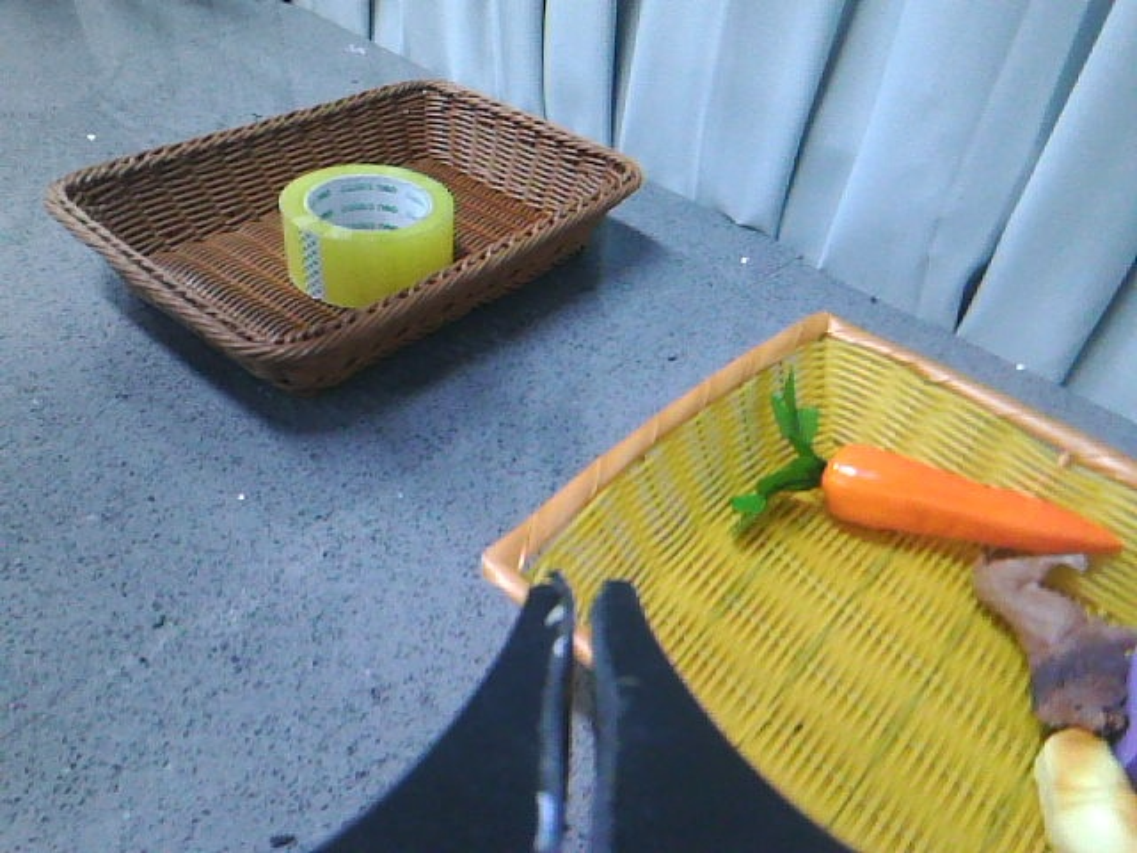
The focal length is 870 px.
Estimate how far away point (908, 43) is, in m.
0.554
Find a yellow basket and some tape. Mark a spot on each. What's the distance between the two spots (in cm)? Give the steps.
Yellow basket: pixel (839, 647), depth ≈ 40.5 cm
Tape: pixel (365, 235), depth ≈ 53.1 cm
Difference across the image ≈ 33.1 cm
Depth difference = 53.1 − 40.5 = 12.6 cm
Distance = √(difference across the image² + depth difference²) = √(33.1² + 12.6²) = 35.4 cm
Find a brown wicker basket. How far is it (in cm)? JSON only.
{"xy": [183, 217], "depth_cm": 59.6}
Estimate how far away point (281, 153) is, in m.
0.642
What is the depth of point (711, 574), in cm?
43.0
